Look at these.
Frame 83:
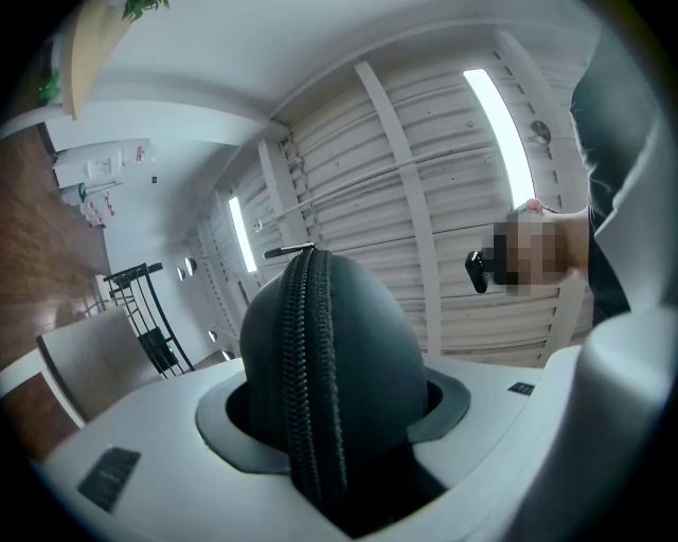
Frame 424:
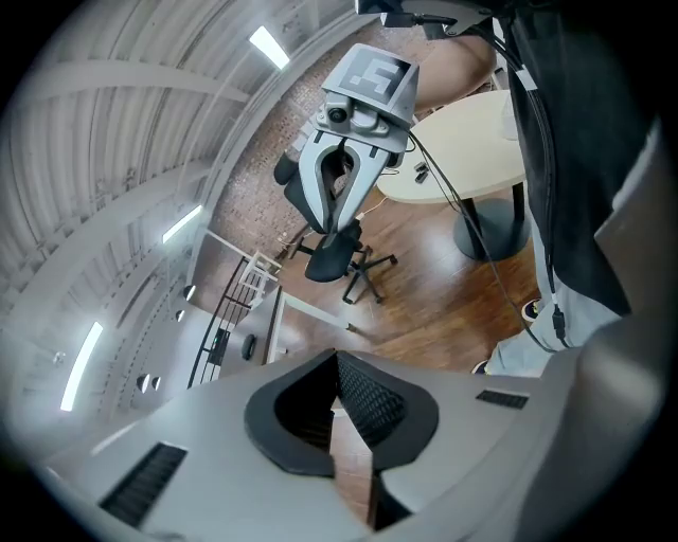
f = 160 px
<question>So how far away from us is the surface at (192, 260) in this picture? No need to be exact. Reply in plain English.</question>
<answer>Around 453 cm.</answer>
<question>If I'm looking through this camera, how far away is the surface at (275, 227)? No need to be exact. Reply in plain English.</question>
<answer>I'd estimate 407 cm.</answer>
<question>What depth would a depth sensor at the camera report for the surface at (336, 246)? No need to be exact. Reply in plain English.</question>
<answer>116 cm, roughly.</answer>
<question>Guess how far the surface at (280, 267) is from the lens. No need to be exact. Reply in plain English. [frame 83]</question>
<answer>About 281 cm from the camera.</answer>
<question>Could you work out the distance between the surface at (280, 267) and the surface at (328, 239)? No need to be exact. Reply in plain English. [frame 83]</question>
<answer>Somewhere around 120 cm.</answer>
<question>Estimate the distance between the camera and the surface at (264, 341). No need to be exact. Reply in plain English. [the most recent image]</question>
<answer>79 cm.</answer>
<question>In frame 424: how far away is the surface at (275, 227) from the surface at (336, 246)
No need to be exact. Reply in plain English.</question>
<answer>Around 344 cm.</answer>
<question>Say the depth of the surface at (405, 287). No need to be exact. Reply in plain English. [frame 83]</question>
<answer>About 181 cm.</answer>
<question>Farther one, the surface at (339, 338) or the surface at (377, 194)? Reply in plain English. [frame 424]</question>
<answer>The surface at (377, 194) sits farther back.</answer>
